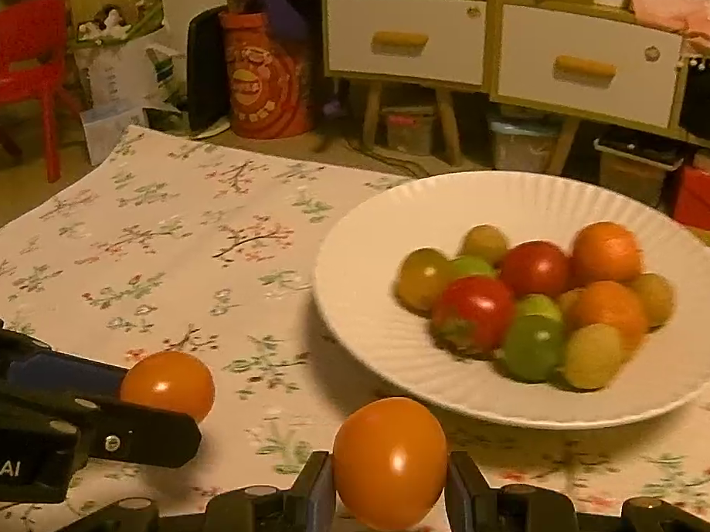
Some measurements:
**Tell me the distance from the camera to the red tomato at (472,314). Answer in m. Reply in plain English.**
It's roughly 0.246 m from the lens.

**Not the length, the width: how wide is the red tomato at (472,314) (m)? Reply in plain English.**
Close to 0.033 m.

**Depth to the white plate, please. Answer in m. Reply in plain English.**
Close to 0.294 m.

**Could you estimate how far the orange fruit at (606,252) is from the camera (m)? Reply in plain English.**
Around 0.268 m.

